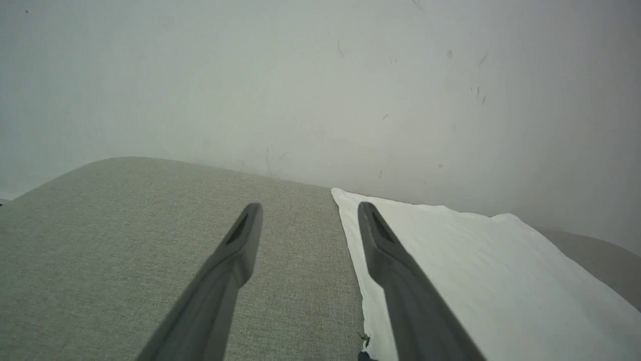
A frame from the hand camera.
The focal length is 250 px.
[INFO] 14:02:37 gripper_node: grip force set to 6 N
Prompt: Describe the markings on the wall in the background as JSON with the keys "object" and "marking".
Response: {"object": "wall", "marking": "scuffs and scratches"}

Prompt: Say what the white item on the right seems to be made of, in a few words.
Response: Thin, soft fabric

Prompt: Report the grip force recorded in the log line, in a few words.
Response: 6 N

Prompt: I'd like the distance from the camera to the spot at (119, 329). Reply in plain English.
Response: 0.174 m from the camera.

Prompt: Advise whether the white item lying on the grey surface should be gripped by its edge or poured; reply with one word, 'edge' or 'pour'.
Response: edge

